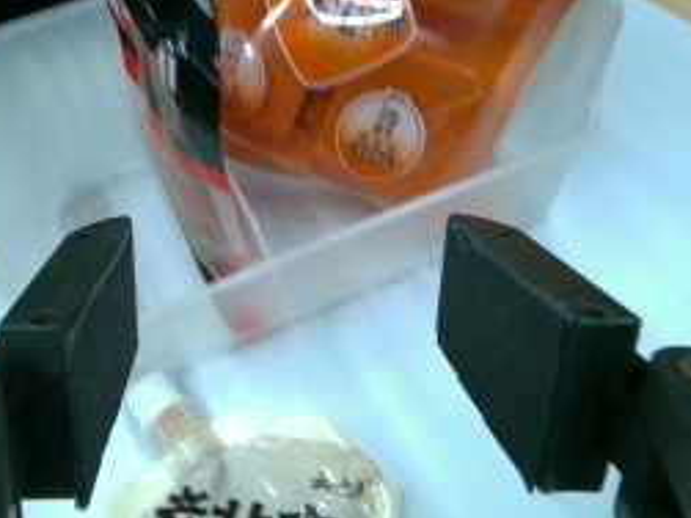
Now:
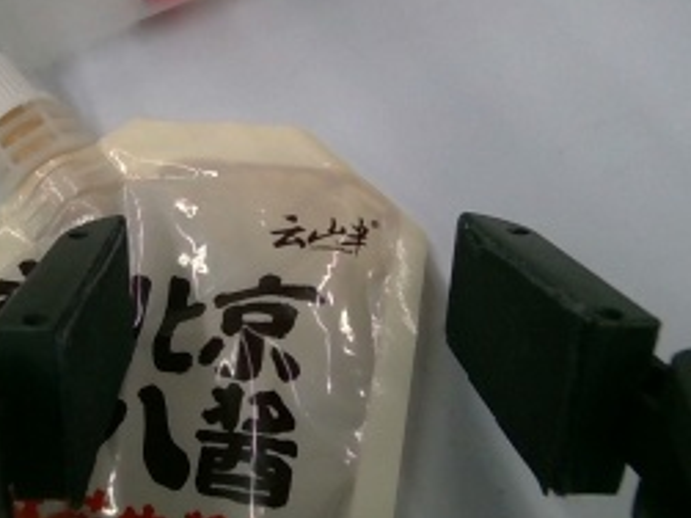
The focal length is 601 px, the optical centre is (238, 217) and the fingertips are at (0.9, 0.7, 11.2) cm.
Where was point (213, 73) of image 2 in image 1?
[275, 375]
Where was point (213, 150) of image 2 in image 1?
[276, 429]
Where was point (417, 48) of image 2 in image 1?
[395, 362]
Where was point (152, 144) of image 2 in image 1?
[242, 425]
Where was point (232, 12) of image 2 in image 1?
[284, 334]
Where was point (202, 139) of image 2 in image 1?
[270, 422]
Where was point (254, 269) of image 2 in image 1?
[301, 501]
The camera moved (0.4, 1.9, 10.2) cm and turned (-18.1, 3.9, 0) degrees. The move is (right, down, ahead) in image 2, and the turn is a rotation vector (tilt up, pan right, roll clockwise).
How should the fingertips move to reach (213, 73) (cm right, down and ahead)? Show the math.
Same point in image 1: (275, 375)
Lens distortion: small
Without the rotation = (275, 375) rotated by (18.1, -3.9, 0) degrees = (233, 181)
Disparity in y = 181 - 73 = 108 px
Pixels from centre = 181 - 217 = -36 px
Depth = (focal length * move down - pixels from centre * move ahead) / disparity = (601 * 1.9 - (-36) * 10.2) / 108 = (1141.9 - (-367.2)) / 108 = 1509.1 / 108 = 14.0 cm
Right of the camera = (x - centre x) * depth / focal length = (213 - 238) * 14.0 / 601 = -0.6 cm
Down from the camera = (y - centre y) * depth / focal length = (73 - 217) * 14.0 / 601 = -3.4 cm
Offset = (right, down, depth) - fingertips = (-0.6, -3.4, 14.0) - (0.9, 0.7, 11.2) = (-1.5, -4.1, 2.8) cm
If I closed now, would that point be between the fingertips? no
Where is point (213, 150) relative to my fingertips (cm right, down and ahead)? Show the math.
Same point in image 1: (276, 429)
Lens distortion: small
Without the rotation = (276, 429) rotated by (18.1, -3.9, 0) degrees = (234, 231)
Disparity in y = 231 - 150 = 81 px
Pixels from centre = 231 - 217 = 14 px
Depth = (focal length * move down - pixels from centre * move ahead) / disparity = (601 * 1.9 - 14 * 10.2) / 81 = (1141.9 - 142.8) / 81 = 999.1 / 81 = 12.3 cm
Right of the camera = (x - centre x) * depth / focal length = (213 - 238) * 12.3 / 601 = -0.5 cm
Down from the camera = (y - centre y) * depth / focal length = (150 - 217) * 12.3 / 601 = -1.4 cm
Offset = (right, down, depth) - fingertips = (-0.5, -1.4, 12.3) - (0.9, 0.7, 11.2) = (-1.4, -2.1, 1.1) cm
If I closed now, would that point be between the fingertips? no
